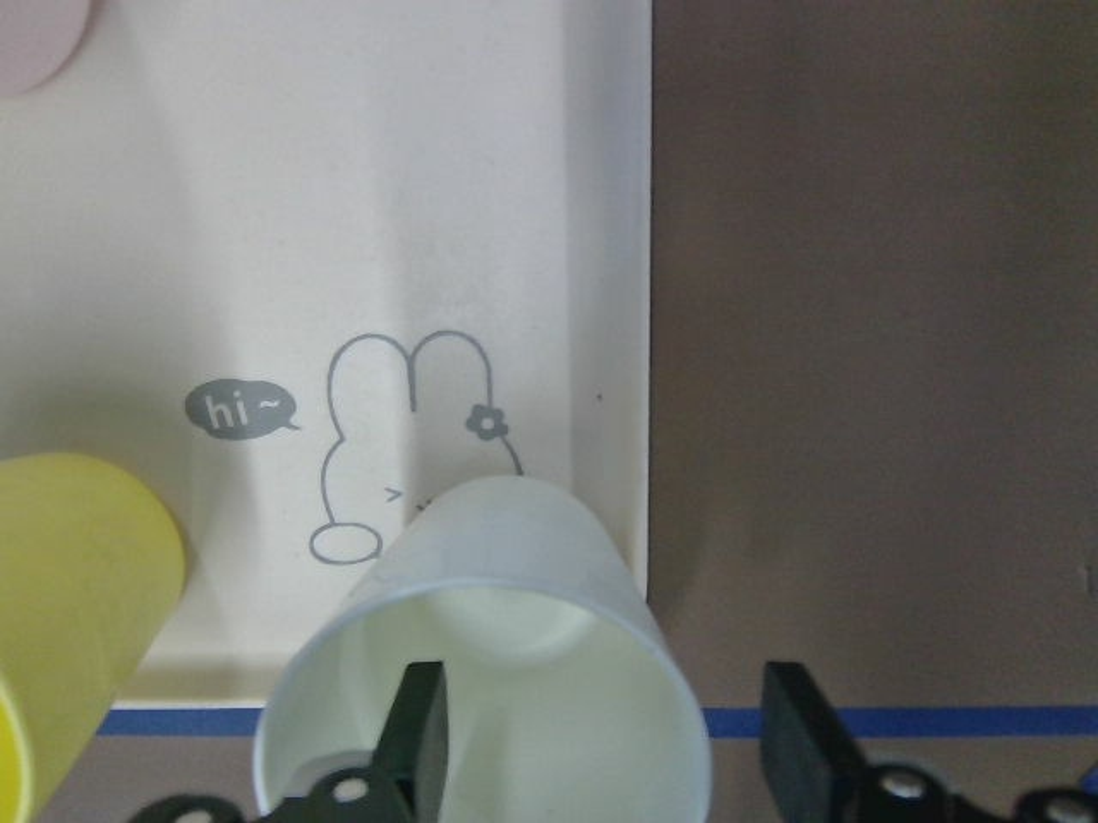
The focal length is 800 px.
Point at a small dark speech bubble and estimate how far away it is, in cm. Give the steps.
Location: (234, 410)
Edge pixels: (186, 409), (295, 409)
Apparent size = 295 - 186 = 109 px
Actual size ≈ 2.8 cm
Depth = focal length · actual size / apparent size = 800 · 2.8 / 109 = 20.6 cm
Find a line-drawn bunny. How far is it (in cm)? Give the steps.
Location: (417, 419)
Edge pixels: (330, 449), (510, 441)
Apparent size = √((510 - 330)² + (449 - 441)²) = 180 px
Actual size ≈ 4.7 cm
Depth = focal length · actual size / apparent size = 800 · 4.7 / 180 = 20.9 cm
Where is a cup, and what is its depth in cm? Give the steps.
Location: (505, 583)
Edge pixels: (302, 649), (666, 649)
Apparent size = 666 - 302 = 364 px
Actual size ≈ 6.1 cm
Depth = focal length · actual size / apparent size = 800 · 6.1 / 364 = 13.4 cm
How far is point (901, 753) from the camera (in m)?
0.231
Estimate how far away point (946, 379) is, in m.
0.204
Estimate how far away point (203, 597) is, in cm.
21.8
